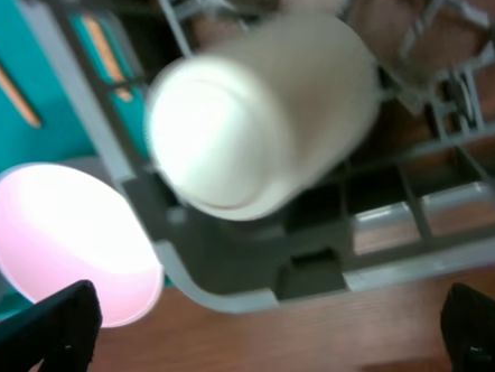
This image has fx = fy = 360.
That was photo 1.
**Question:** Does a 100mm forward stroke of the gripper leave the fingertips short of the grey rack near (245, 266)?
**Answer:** no

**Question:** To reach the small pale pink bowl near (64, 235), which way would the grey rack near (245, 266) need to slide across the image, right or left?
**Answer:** left

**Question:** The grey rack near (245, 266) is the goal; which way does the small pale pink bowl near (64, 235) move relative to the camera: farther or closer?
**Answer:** closer

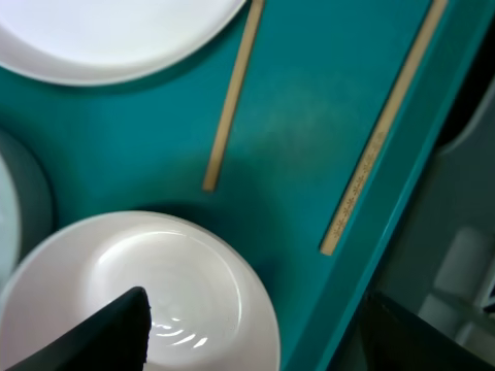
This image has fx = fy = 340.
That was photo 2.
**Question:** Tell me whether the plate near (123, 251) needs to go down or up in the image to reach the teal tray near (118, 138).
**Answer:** up

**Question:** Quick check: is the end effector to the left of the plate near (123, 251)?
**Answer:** no

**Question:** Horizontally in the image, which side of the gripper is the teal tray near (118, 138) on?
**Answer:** left

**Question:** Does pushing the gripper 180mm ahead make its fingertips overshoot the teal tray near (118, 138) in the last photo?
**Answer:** yes

